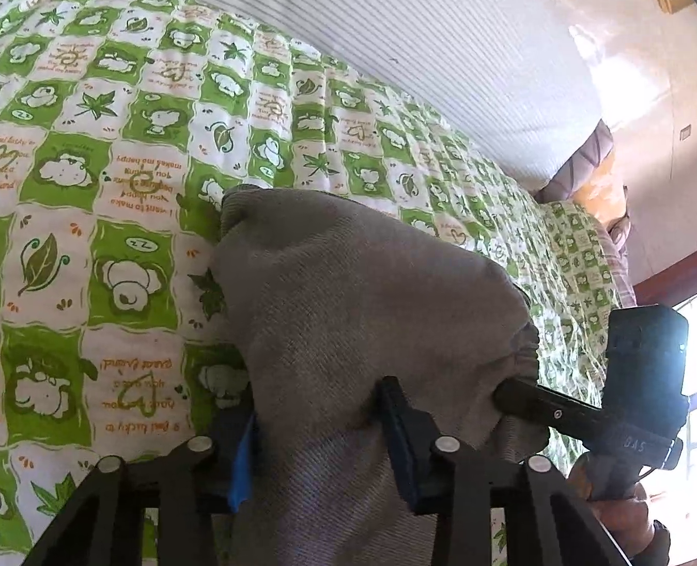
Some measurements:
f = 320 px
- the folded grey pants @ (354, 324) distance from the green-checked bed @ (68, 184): 12.4cm
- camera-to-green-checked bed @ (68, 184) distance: 8.4cm
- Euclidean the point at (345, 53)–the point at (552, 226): 56.2cm
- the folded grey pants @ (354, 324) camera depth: 10.8cm
